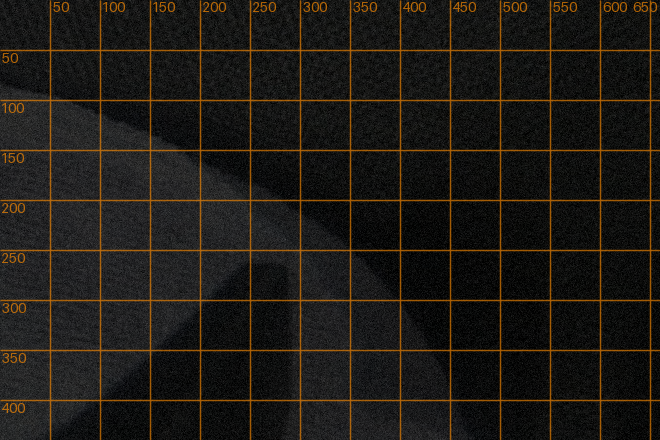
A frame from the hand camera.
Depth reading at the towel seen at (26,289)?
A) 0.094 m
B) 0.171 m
B)
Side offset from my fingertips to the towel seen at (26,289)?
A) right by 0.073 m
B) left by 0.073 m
B)
